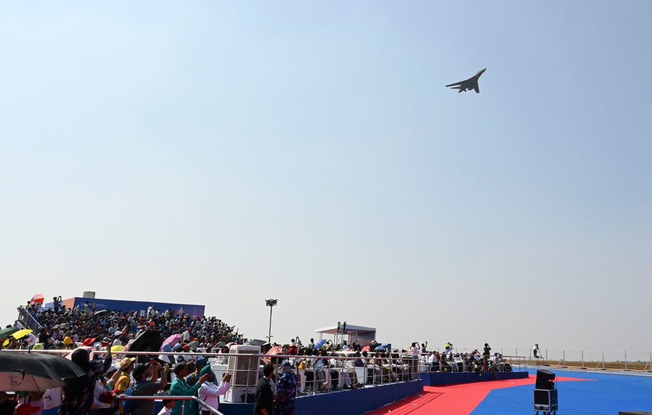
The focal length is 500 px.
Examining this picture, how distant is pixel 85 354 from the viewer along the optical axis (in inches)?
254

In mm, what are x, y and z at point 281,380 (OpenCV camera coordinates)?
(-785, 3088, 9000)

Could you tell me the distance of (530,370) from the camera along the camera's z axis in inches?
1775

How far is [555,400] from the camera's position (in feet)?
48.5

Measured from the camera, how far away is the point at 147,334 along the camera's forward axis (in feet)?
34.7

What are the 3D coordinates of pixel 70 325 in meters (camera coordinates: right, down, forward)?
(-13.16, 6.10, 26.02)

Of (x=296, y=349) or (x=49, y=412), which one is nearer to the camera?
(x=49, y=412)

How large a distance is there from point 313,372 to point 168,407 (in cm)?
590

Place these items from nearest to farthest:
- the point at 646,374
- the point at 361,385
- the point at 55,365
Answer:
the point at 55,365
the point at 361,385
the point at 646,374

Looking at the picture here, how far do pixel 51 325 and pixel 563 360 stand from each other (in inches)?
1772

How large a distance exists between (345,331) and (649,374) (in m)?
24.2

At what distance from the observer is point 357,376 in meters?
16.5

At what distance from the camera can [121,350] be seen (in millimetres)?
11719

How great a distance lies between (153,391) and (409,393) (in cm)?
1491

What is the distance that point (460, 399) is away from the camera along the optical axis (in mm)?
19688

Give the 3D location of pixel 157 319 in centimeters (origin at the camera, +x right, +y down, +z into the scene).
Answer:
(-1072, 711, 3209)

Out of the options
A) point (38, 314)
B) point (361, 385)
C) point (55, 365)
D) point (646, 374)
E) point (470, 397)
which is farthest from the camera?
point (646, 374)

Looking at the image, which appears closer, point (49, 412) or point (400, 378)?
point (49, 412)

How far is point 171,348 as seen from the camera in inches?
540

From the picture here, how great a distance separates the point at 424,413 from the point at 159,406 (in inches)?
359

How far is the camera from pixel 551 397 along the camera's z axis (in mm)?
14523

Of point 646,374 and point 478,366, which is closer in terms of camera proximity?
point 478,366

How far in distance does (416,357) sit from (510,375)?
1250cm
